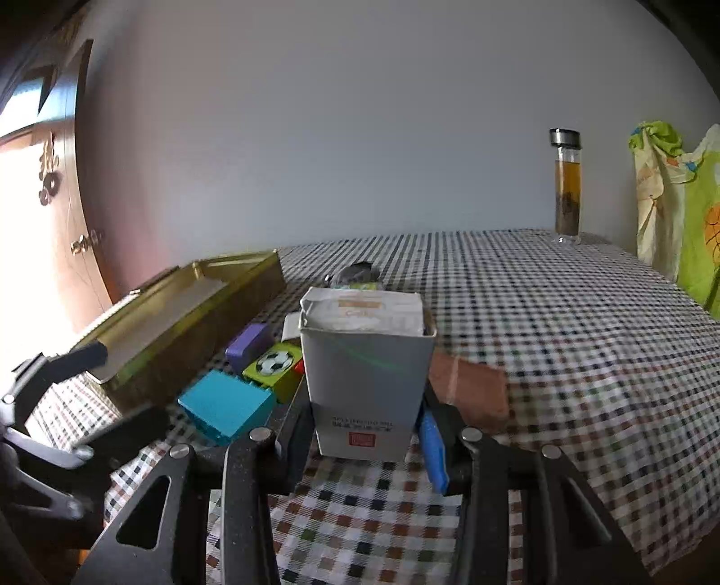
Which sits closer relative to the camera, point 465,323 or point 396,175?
point 465,323

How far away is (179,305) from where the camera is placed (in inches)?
14.00

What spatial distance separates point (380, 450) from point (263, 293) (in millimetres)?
265

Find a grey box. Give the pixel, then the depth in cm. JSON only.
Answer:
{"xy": [369, 373], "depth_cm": 8.3}

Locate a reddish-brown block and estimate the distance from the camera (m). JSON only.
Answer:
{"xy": [473, 391], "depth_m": 0.137}

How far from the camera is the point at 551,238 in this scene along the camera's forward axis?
0.426 meters

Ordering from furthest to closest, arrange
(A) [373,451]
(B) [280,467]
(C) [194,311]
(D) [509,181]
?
(D) [509,181]
(C) [194,311]
(A) [373,451]
(B) [280,467]

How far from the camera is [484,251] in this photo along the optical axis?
39.6 cm

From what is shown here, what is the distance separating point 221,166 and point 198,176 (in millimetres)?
84

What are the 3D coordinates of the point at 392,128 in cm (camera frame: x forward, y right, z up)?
(45.0, 5.6, 34.9)

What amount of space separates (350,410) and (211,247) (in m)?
0.716

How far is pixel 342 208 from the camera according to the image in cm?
54.7

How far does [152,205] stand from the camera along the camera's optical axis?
0.617 meters

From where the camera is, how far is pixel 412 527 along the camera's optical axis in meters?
0.095

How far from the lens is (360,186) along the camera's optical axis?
51.9cm

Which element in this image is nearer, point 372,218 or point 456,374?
point 456,374

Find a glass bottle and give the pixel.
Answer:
(568, 184)

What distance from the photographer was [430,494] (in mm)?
109

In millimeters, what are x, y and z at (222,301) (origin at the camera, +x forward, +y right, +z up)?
(261, -146, 9)

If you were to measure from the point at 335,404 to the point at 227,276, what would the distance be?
15.48 inches
